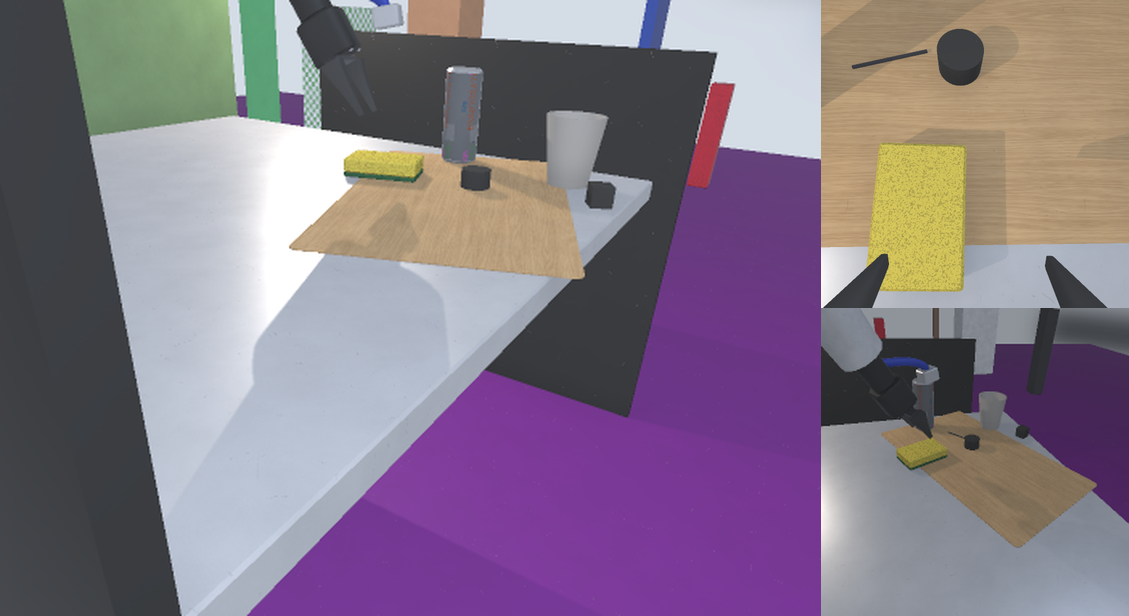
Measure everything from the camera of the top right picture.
<question>The cap at (960, 56) is further than the sponge at (920, 216) by how much? I need it in inches. Roughly is fine.</question>
<answer>Roughly 1 in.</answer>
<question>Could you work out the distance between the cap at (960, 56) and the sponge at (920, 216)? I need it in inches. Roughly is fine.</question>
<answer>Roughly 5 in.</answer>
<question>Tell me the distance from the camera to pixel (989, 260). I need it in inches. Roughly is fine.</question>
<answer>Roughly 7 in.</answer>
<question>For this photo, is pixel (876, 301) or pixel (1115, 227) closer to the camera?</question>
<answer>Pixel (876, 301).</answer>
